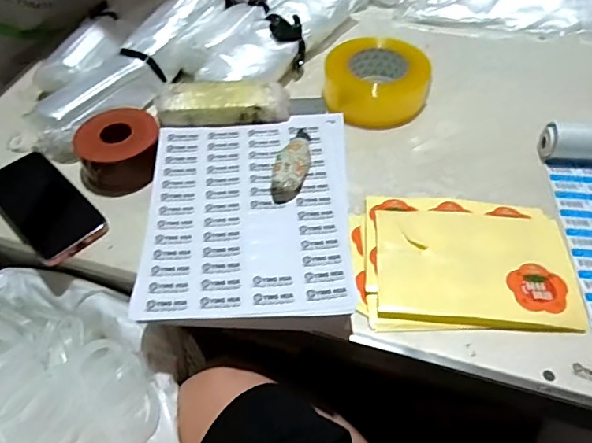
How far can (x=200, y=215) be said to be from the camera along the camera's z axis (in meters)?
0.503

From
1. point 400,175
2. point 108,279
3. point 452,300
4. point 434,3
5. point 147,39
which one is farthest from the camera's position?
point 434,3

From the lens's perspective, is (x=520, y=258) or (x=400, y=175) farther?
(x=400, y=175)

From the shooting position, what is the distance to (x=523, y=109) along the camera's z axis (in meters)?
0.656

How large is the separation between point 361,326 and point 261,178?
0.630 ft

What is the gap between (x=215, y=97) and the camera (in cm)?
58.2

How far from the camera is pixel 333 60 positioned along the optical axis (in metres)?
0.639

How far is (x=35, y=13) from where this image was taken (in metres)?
0.800

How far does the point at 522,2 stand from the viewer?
0.773 metres

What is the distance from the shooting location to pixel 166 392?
465 millimetres

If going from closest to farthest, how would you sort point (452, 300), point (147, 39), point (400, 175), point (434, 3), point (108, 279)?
point (452, 300)
point (108, 279)
point (400, 175)
point (147, 39)
point (434, 3)

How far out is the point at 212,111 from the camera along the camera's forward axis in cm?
57.3

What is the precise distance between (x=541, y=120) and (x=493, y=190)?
145 mm

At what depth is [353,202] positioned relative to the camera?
1.855 feet

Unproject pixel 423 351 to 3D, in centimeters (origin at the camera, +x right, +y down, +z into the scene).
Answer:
(11.7, 12.0, 45.2)

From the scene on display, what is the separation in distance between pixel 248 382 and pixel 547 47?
0.673m

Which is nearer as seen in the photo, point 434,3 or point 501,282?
point 501,282

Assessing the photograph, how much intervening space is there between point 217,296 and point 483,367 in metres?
0.246

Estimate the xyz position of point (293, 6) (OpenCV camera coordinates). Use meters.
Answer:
(-0.004, -0.318, 0.725)

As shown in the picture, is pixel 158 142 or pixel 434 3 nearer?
pixel 158 142

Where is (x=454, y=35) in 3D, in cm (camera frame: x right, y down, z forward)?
(24.8, -29.3, 77.8)

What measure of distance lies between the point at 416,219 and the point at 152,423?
33.5 centimetres

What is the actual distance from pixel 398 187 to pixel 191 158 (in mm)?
243
